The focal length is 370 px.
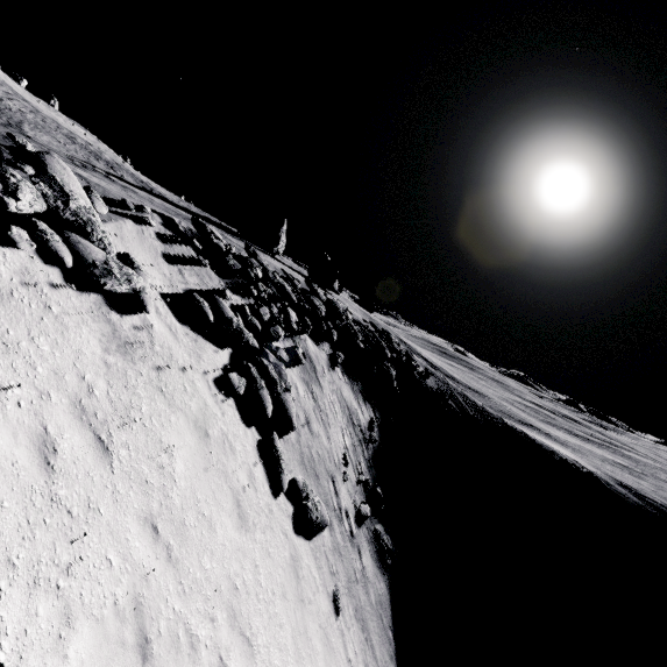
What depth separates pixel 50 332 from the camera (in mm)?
6539

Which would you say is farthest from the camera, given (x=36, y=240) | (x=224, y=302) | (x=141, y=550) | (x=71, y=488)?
(x=224, y=302)

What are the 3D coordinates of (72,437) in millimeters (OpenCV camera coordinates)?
(-4113, 1623, 6041)

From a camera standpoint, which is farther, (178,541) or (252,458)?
(252,458)

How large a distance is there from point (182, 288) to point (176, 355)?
3.57 meters

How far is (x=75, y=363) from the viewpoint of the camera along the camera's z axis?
22.2 ft

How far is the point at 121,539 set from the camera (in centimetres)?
610

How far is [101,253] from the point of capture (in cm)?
852

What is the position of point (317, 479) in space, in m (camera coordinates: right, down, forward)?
(-0.64, 5.70, 14.94)

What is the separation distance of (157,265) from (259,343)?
17.4ft

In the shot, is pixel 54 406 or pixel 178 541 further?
pixel 178 541

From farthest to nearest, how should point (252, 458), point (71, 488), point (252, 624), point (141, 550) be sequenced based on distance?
point (252, 458) → point (252, 624) → point (141, 550) → point (71, 488)

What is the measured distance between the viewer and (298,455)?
47.7ft

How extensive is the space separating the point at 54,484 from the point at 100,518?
3.05 feet

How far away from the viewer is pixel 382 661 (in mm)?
14088

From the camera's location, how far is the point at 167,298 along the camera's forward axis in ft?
34.3

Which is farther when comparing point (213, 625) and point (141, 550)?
point (213, 625)

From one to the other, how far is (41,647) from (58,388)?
339cm

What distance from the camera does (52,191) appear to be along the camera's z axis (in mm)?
8084

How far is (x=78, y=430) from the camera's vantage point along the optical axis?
621 centimetres

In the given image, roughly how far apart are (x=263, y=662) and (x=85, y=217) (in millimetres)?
10574

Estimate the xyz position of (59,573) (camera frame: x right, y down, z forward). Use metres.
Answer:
(-3.50, 3.06, 4.98)

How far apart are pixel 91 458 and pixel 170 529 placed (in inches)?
83.1
